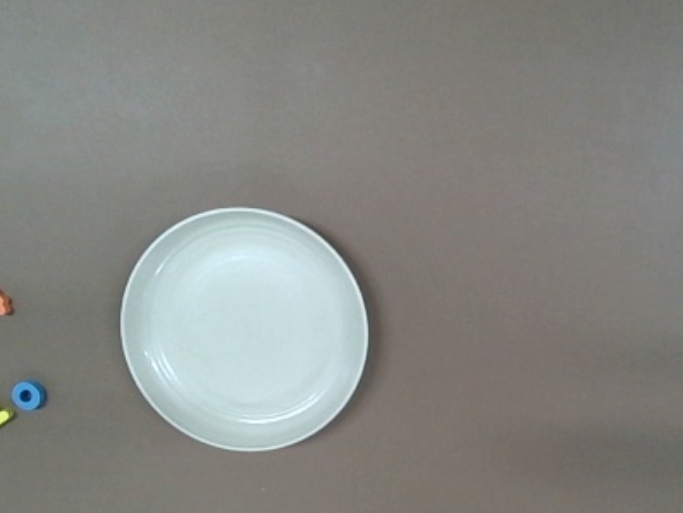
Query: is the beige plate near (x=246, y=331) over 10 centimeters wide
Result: Yep
